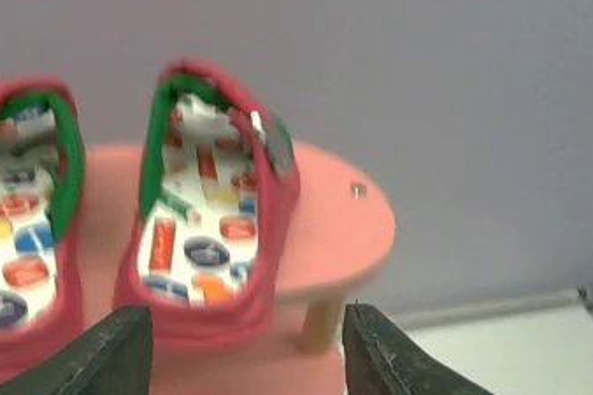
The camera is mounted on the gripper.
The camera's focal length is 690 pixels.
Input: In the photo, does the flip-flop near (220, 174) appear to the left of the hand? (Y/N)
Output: Y
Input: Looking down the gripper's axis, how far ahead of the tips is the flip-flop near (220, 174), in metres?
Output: The flip-flop near (220, 174): 0.216 metres.
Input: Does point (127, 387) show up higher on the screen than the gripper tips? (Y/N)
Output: N.
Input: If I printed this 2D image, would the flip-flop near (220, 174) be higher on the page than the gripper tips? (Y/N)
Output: Y.
